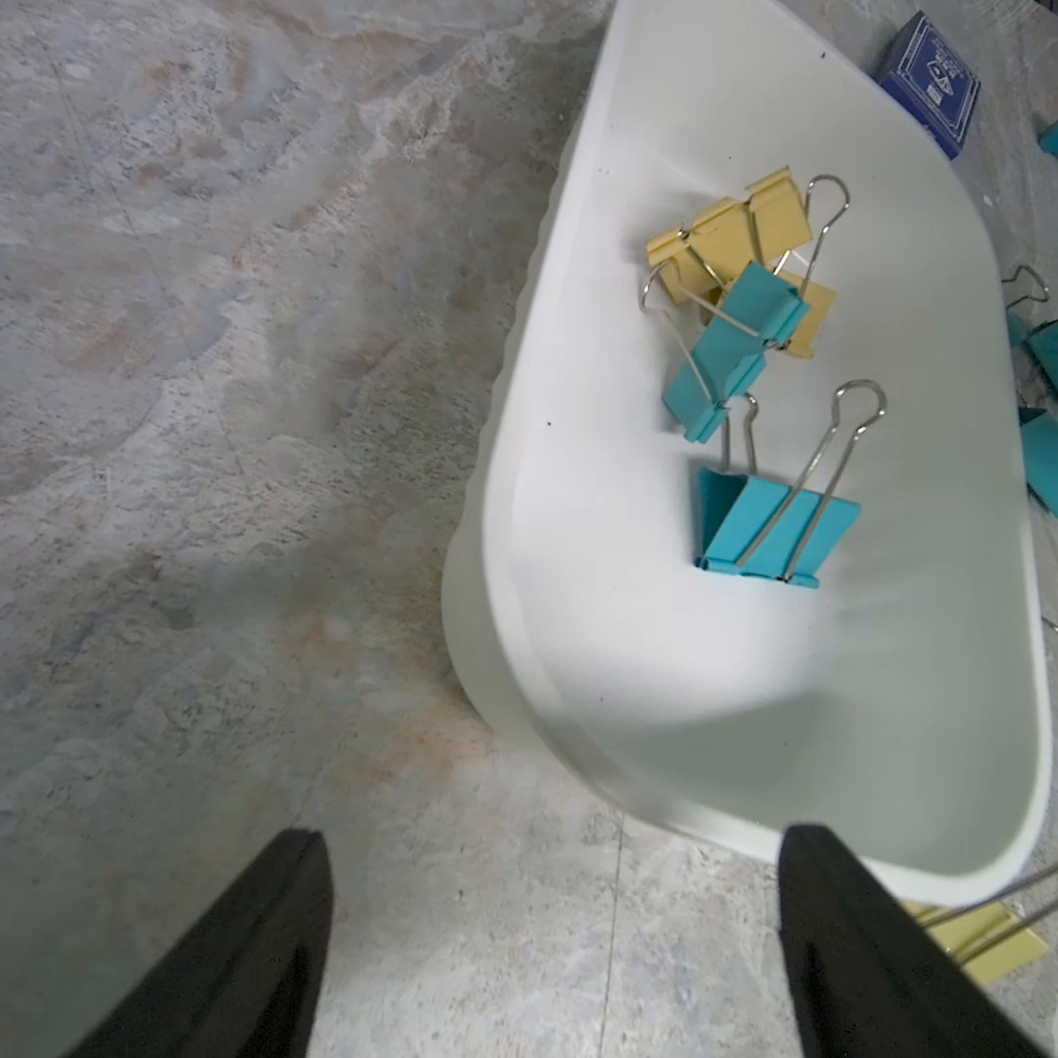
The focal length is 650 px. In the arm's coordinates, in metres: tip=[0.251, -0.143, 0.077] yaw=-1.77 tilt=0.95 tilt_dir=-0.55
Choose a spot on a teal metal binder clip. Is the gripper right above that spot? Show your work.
Teal metal binder clip: pixel (772, 528)
Spot straight below the gripper: (426, 830)
Gap right in the image ≈ 0.103 m
Gap up in the image ≈ 0.081 m
Image right, in the arm's axes = (cos(yaw), sin(yaw)) = (cos(-1.77), sin(-1.77)) = (-0.198, -0.980)
Image up, in the arm's axes = (-sin(yaw), cos(yaw)) = (0.980, -0.198)
Move = gap right * image right + gap up * image up = 0.103 * (-0.198, -0.980) + 0.081 * (0.980, -0.198) = (0.059, -0.117) m
Target = tip + move = (0.251, -0.143) + (0.059, -0.117) = (0.310, -0.260) m
Length of the move = sqrt(0.059^2 + (-0.117)^2) = 0.131 m
Lined up (within 0.02 m)? 0.131 >= 0.02, so no
